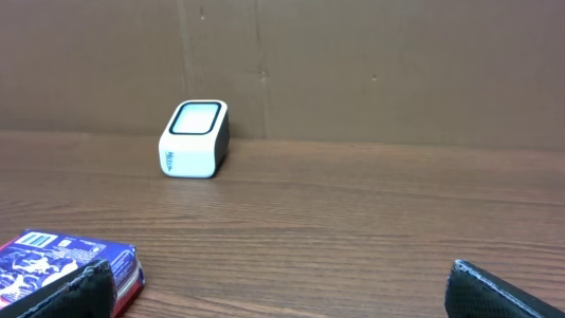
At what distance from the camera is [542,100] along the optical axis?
54.0 centimetres

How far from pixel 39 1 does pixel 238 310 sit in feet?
2.280

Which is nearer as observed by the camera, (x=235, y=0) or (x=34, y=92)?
(x=235, y=0)

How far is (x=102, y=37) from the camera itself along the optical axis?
2.119 ft

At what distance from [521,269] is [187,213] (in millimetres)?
376

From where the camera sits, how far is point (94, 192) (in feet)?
1.659

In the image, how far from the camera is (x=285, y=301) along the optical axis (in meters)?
0.316

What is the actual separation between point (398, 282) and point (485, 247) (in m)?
0.115

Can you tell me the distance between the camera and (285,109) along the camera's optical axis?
63.3 cm

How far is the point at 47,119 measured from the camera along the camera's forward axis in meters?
0.758

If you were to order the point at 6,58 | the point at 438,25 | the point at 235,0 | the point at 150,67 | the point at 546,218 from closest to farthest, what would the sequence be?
the point at 546,218 < the point at 438,25 < the point at 235,0 < the point at 150,67 < the point at 6,58

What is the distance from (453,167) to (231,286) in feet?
1.268

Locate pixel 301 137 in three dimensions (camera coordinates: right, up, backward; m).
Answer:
(0.035, 0.040, -0.650)

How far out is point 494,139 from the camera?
58.0cm

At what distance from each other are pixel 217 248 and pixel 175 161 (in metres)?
0.191

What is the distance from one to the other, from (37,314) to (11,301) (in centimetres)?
24.0

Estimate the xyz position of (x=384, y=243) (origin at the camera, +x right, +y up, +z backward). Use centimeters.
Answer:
(11.2, -9.3, -38.0)

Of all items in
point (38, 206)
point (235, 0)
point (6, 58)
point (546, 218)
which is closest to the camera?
point (546, 218)

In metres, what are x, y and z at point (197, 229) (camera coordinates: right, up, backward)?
(-0.104, -0.086, -0.417)

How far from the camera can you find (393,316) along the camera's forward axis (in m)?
0.297

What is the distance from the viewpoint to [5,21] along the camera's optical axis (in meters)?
0.673

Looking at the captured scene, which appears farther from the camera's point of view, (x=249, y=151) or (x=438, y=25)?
(x=249, y=151)
